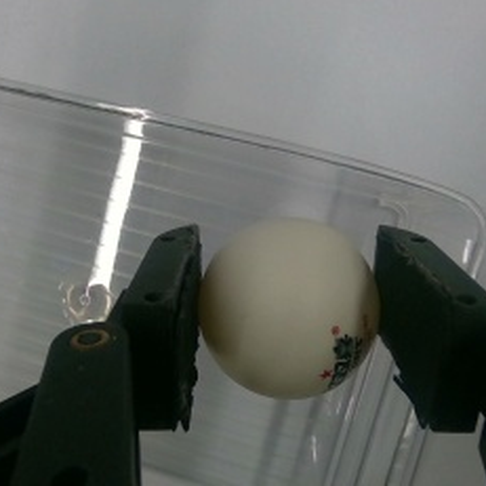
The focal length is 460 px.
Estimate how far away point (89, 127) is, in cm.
20.3
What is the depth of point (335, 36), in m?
0.189
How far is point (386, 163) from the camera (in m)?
0.192
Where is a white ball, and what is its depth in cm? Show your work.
Pixel: (287, 306)
Edges: (290, 217), (290, 398)
Size in the image = 398 - 217 = 181 px
Physical size ≈ 3.3 cm
Depth = focal length × physical size / size in the image = 460 × 3.3 / 181 = 8.4 cm
